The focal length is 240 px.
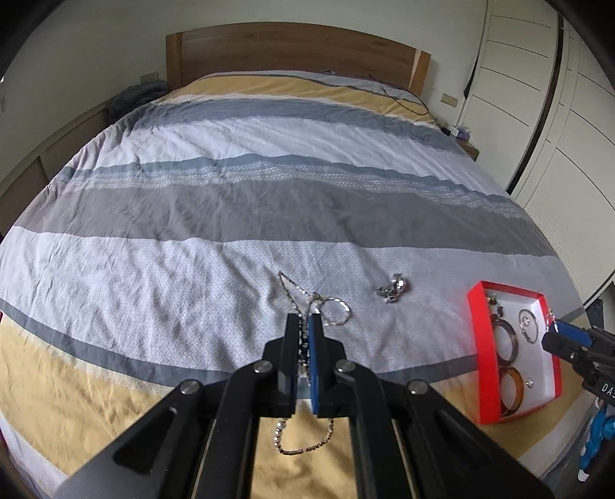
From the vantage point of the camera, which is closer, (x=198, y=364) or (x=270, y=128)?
(x=198, y=364)

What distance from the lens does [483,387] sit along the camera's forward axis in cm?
20.0

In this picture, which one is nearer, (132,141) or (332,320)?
(332,320)

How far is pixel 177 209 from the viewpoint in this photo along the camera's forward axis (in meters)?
0.35

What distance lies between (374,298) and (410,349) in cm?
8.0

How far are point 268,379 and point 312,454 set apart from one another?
16.0 centimetres

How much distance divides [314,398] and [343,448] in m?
0.16

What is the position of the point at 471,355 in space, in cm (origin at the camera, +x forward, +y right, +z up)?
(23.8, 22.4, -13.0)

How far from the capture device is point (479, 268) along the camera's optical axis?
0.33 metres

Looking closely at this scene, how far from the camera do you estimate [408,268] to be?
32.3 centimetres

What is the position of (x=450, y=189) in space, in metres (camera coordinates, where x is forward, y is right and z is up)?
(0.509, 0.378, 0.180)

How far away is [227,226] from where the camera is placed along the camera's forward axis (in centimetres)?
33.6

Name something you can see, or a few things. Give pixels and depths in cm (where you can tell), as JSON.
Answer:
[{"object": "red box", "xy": [477, 338], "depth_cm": 24.9}, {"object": "thin silver chain necklace", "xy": [304, 450]}, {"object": "hoop earring", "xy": [337, 312]}]

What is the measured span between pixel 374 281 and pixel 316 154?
359 millimetres

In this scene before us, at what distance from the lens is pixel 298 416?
0.18 meters

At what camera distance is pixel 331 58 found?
114.6 centimetres

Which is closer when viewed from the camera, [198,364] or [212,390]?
[212,390]

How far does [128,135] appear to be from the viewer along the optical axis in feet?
2.02
